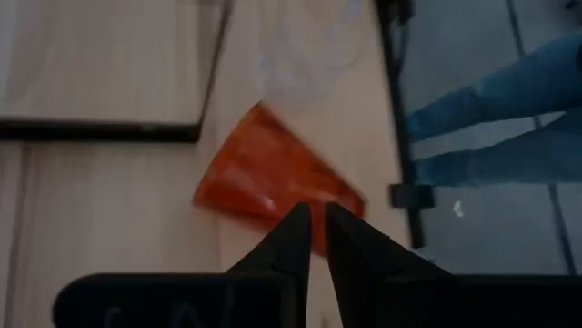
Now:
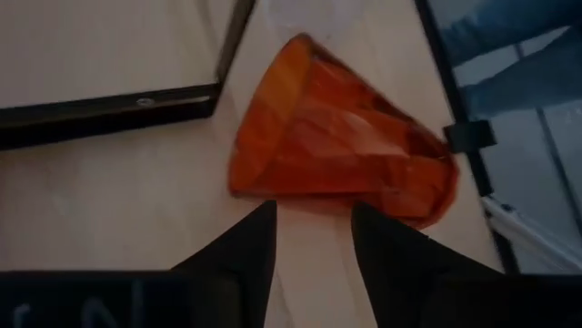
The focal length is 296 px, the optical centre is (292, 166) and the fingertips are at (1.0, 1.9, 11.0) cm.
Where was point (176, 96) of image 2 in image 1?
[168, 126]
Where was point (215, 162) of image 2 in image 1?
[192, 178]
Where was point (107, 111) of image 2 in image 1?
[120, 130]
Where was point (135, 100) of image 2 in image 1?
[139, 125]
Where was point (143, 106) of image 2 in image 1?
[144, 130]
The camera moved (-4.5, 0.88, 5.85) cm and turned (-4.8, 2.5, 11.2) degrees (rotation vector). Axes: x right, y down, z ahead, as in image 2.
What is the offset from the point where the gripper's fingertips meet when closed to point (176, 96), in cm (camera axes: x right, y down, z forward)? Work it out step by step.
Match in image 1: (168, 126)
Lens distortion: small
Corrected for the turn = (168, 126) rotated by (4.8, -2.5, -11.2) degrees = (143, 127)
Disparity in x = 143 - 176 = -33 px
Pixels from centre = 143 - 292 = -149 px
Depth = (focal length * move right - pixels from centre * move ahead) / disparity = (296 * (-4.5) - (-149) * 5.85) / (-33) = (-1332 - (-871.65)) / (-33) = -460.35 / (-33) = 14.0 cm
Right of the camera = (x - centre x) * depth / focal length = (176 - 292) * 14.0 / 296 = -5.5 cm
Down from the camera = (y - centre y) * depth / focal length = (96 - 166) * 14.0 / 296 = -3.3 cm
Offset = (right, down, depth) - fingertips = (-5.5, -3.3, 14.0) - (1.0, 1.9, 11.0) = (-6.5, -5.2, 3.0) cm
Is that point where the fingertips would close? no
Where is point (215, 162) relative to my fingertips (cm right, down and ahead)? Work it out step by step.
Match in image 1: (192, 178)
Lens distortion: small
Corrected for the turn = (192, 178) rotated by (4.8, -2.5, -11.2) degrees = (180, 174)
Disparity in x = 180 - 215 = -35 px
Pixels from centre = 180 - 292 = -112 px
Depth = (focal length * move right - pixels from centre * move ahead) / disparity = (296 * (-4.5) - (-112) * 5.85) / (-35) = (-1332 - (-655.2)) / (-35) = -676.8 / (-35) = 19.3 cm
Right of the camera = (x - centre x) * depth / focal length = (215 - 292) * 19.3 / 296 = -5.0 cm
Down from the camera = (y - centre y) * depth / focal length = (162 - 166) * 19.3 / 296 = -0.3 cm
Offset = (right, down, depth) - fingertips = (-5.0, -0.3, 19.3) - (1.0, 1.9, 11.0) = (-6.0, -2.2, 8.3) cm
Is that point where the fingertips would close? no
